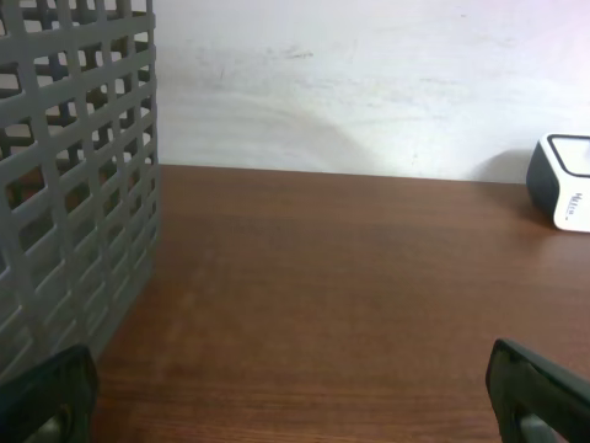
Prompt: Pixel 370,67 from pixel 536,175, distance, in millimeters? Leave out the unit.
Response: 272

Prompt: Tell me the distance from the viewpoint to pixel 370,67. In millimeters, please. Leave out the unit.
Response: 558

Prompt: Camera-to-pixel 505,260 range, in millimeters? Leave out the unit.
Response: 436

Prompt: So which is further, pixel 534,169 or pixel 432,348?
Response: pixel 534,169

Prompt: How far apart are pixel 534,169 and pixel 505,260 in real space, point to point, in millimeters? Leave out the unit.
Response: 191

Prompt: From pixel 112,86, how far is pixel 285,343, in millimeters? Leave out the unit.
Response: 225

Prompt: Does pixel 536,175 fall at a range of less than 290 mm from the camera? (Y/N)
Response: N

